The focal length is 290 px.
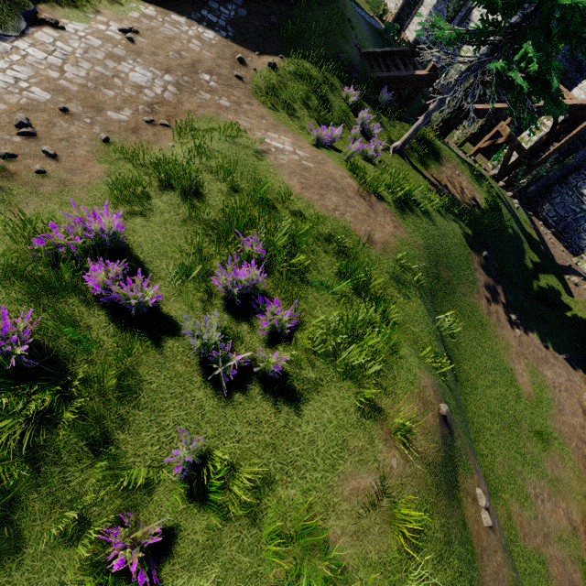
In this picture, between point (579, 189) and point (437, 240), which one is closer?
point (437, 240)

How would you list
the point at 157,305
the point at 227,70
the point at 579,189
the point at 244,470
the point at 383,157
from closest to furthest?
the point at 244,470, the point at 157,305, the point at 227,70, the point at 383,157, the point at 579,189

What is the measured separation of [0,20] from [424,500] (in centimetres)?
1181

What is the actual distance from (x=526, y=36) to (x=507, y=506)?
11.6 metres

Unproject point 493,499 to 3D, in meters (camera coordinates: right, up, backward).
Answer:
(4.09, -4.20, -5.96)

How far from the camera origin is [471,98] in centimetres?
941

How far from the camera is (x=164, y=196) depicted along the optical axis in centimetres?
560

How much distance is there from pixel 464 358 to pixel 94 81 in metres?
11.4

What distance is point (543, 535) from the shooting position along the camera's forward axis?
6.09 metres

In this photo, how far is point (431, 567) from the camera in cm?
337

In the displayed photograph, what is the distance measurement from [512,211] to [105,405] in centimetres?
1714

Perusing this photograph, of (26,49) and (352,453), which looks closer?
(352,453)

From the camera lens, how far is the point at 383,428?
3.77 m

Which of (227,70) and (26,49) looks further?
(227,70)

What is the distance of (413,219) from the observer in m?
8.51

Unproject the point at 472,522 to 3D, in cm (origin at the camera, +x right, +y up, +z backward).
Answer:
(259, -332, -424)

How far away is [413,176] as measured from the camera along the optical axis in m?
11.4

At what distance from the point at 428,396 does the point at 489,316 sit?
664 centimetres

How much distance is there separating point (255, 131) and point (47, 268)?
635 centimetres

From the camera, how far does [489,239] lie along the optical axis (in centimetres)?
1116

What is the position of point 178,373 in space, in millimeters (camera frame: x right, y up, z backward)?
(-1560, -1088, -3979)

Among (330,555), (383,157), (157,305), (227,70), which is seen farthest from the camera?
(383,157)

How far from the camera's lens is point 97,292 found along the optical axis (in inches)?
150
